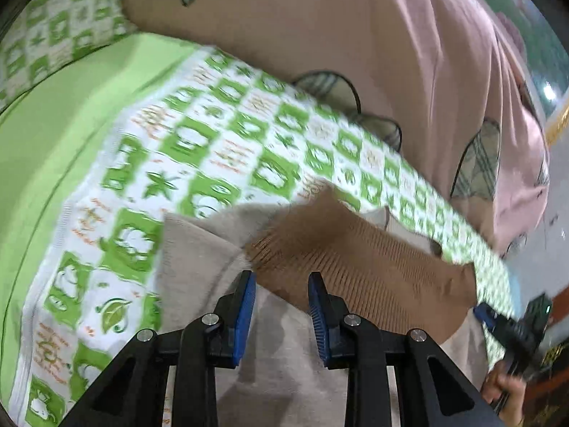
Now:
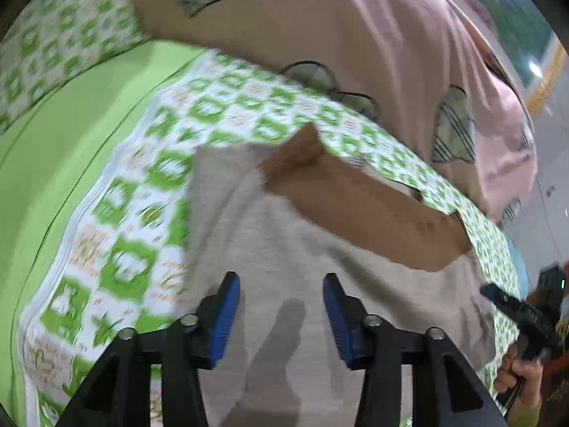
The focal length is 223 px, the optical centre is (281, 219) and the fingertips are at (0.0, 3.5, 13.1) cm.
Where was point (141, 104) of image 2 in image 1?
[102, 130]
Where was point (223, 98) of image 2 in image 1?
[213, 119]
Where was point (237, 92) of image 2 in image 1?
[234, 111]
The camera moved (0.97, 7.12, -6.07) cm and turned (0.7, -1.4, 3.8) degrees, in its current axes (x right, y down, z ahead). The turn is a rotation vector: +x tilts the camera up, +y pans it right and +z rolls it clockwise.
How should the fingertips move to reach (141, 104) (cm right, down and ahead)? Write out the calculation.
Same point in image 1: (102, 130)
Lens distortion: too large to triangulate
Depth ≈ 19.9 cm
Right of the camera ≈ -16.4 cm
Down from the camera ≈ -13.6 cm
Offset = (right, down, depth) - fingertips = (-16.4, -13.6, 19.9) - (0.0, 3.5, 13.1) = (-16.4, -17.1, 6.8) cm
Would the fingertips close on that exact spot? no
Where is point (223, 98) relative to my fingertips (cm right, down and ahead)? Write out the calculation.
Same point in image 1: (213, 119)
Lens distortion: too large to triangulate
Depth ≈ 25.4 cm
Right of the camera ≈ -7.6 cm
Down from the camera ≈ -15.9 cm
Offset = (right, down, depth) - fingertips = (-7.6, -15.9, 25.4) - (0.0, 3.5, 13.1) = (-7.6, -19.4, 12.3) cm
Would the fingertips close on that exact spot? no
